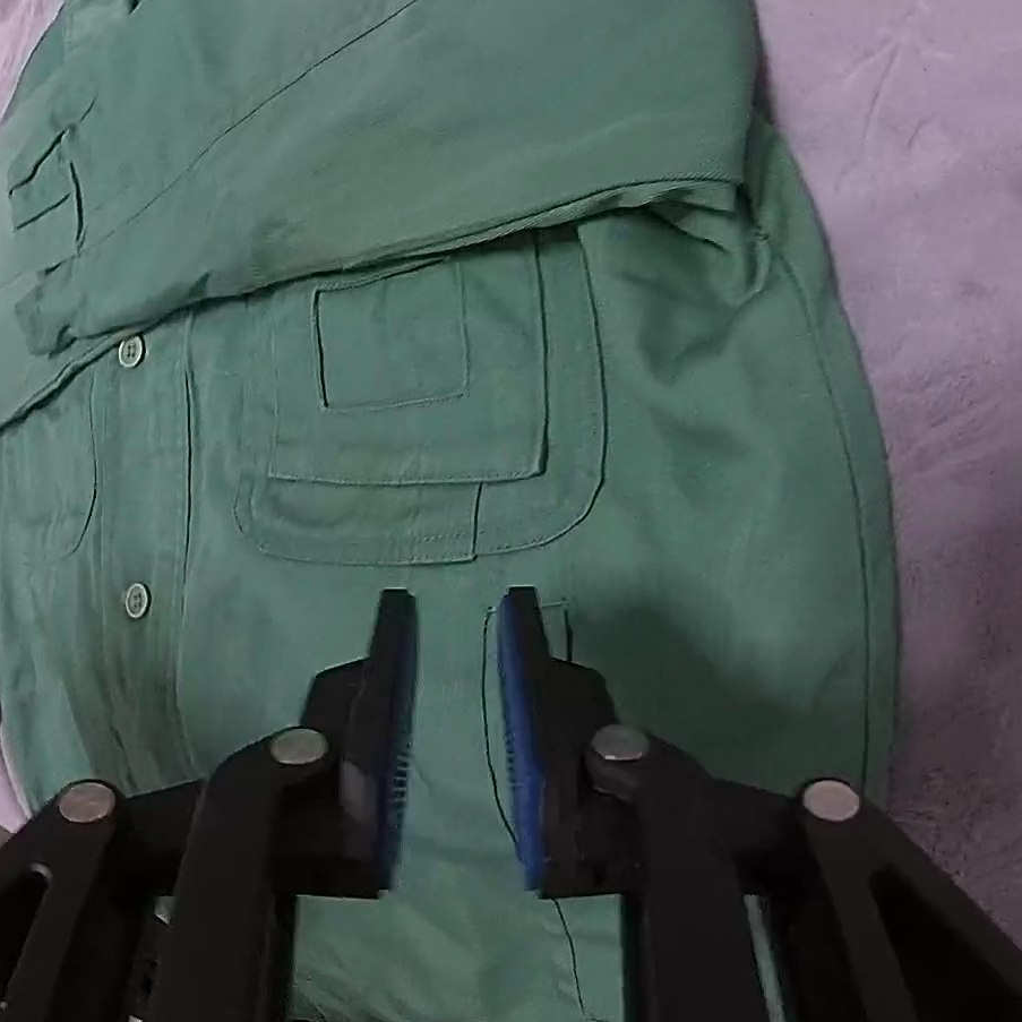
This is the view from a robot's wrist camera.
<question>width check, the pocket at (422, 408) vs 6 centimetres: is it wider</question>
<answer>Yes</answer>
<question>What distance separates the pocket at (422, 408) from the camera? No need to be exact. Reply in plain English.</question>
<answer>The distance from the camera to the pocket at (422, 408) is 19 centimetres.</answer>
